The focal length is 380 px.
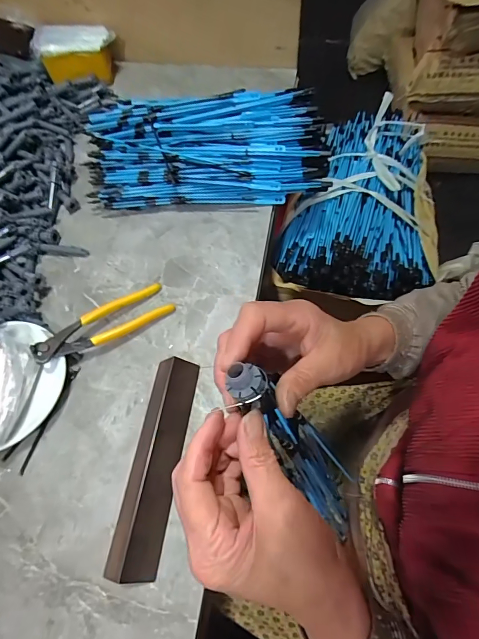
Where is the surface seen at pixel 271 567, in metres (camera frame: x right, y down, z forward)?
(0.017, 0.131, 0.192)

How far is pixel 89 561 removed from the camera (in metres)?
0.36

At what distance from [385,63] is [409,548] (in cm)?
276.4

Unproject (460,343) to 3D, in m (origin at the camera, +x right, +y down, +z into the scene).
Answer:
(0.189, 0.021, 0.310)

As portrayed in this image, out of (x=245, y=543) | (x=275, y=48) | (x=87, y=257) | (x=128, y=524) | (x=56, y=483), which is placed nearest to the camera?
(x=245, y=543)

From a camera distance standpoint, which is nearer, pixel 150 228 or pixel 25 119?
pixel 150 228

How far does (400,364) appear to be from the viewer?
0.36 metres

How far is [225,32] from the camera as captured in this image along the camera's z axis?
737mm

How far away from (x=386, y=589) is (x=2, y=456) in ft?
1.46

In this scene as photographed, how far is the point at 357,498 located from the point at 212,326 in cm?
28.8

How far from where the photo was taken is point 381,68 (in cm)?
233.8

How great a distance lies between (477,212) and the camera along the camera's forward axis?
183.3 centimetres

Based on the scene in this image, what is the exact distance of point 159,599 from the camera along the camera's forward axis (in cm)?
34.1

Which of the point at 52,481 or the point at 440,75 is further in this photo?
the point at 440,75

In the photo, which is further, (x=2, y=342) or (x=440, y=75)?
(x=440, y=75)

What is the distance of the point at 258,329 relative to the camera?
249 mm

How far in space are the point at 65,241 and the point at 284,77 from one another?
21.20 inches

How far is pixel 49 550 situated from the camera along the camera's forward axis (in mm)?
370

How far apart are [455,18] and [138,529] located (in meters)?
1.70

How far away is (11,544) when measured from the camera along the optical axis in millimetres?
376

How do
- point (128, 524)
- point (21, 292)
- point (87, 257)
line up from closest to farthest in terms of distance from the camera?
point (128, 524) < point (21, 292) < point (87, 257)

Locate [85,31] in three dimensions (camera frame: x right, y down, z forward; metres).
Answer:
(-0.276, -0.519, 0.719)

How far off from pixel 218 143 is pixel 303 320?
39.2 cm
